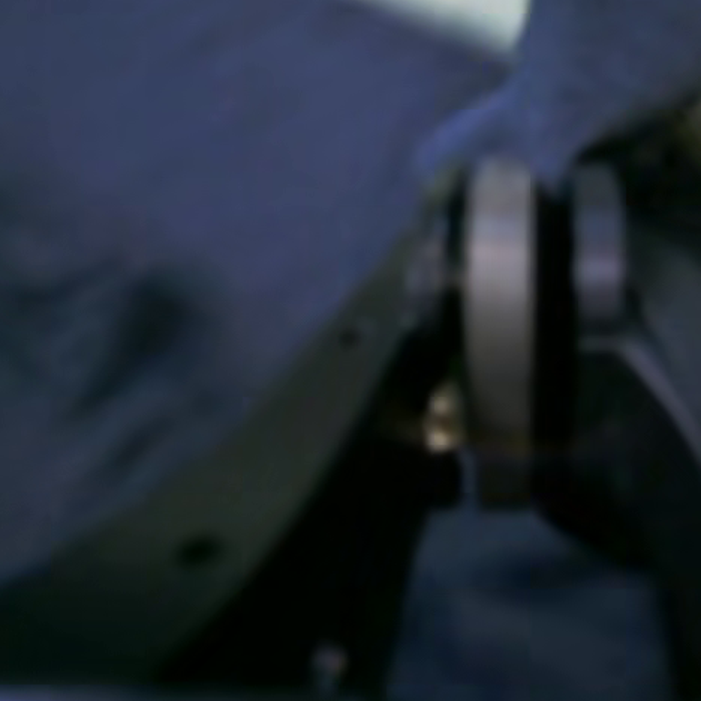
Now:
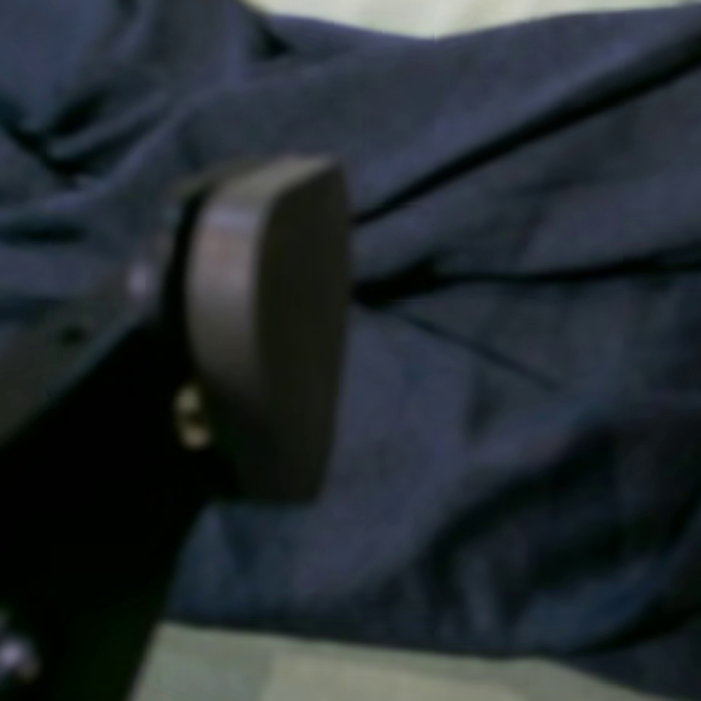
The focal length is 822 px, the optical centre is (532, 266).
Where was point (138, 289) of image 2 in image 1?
on the gripper
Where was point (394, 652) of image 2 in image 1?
out of view
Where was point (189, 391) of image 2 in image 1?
on the gripper
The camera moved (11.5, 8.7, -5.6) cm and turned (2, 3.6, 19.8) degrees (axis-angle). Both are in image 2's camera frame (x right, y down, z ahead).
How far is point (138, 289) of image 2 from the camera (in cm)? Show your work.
Same point in image 1: it moves with the camera, so can't triangulate
Estimated depth ≈ 8.0 cm
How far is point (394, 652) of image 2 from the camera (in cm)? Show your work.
Same point in image 1: out of view, so can't triangulate
Estimated depth ≈ 17.7 cm
